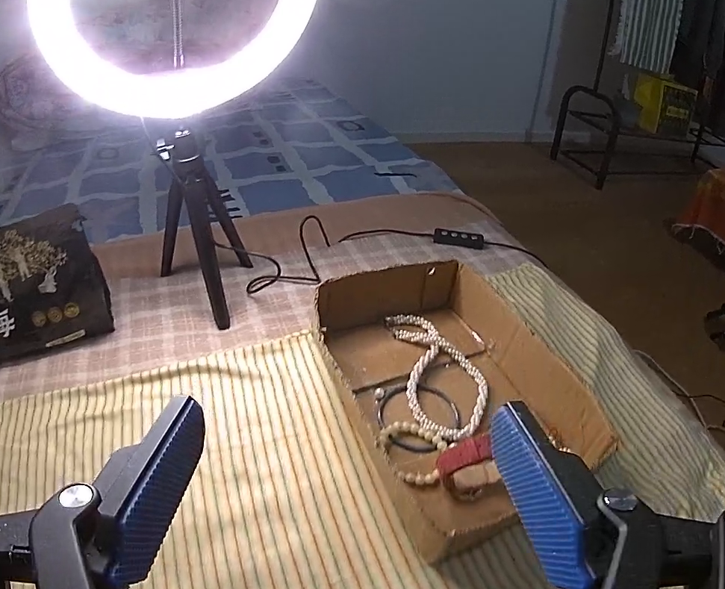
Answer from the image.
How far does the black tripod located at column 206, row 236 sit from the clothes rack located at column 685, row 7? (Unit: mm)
The 3D distance between the clothes rack located at column 685, row 7 and the black tripod located at column 206, row 236 comes to 2341 mm.
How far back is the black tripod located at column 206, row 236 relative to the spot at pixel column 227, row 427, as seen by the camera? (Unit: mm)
Seen from the camera, the black tripod located at column 206, row 236 lies further off than the spot at pixel column 227, row 427 by about 79 mm.
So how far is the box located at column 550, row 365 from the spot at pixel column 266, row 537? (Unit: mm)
The actual distance between the box located at column 550, row 365 and the spot at pixel column 266, row 537 is close to 264 mm.
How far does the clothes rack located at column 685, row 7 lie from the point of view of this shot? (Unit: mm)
The clothes rack located at column 685, row 7 is at a depth of 1441 mm.
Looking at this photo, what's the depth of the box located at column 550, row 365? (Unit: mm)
From the lens, the box located at column 550, row 365 is about 369 mm away.
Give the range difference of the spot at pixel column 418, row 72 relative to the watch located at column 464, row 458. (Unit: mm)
The spot at pixel column 418, row 72 is more remote from the camera than the watch located at column 464, row 458 by 1446 mm.
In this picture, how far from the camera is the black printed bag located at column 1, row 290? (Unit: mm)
Measured from the camera, the black printed bag located at column 1, row 290 is 347 mm away.
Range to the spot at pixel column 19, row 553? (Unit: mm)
The spot at pixel column 19, row 553 appears at a camera distance of 55 mm.
